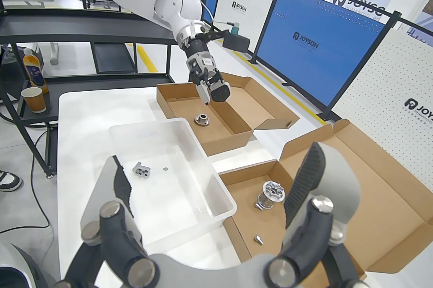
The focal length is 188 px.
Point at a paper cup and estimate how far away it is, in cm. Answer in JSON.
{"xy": [31, 98], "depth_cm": 74.1}
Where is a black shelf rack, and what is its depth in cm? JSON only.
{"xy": [74, 20], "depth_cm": 72.7}
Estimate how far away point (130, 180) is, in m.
0.444
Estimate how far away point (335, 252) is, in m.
0.074
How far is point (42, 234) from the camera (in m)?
0.742
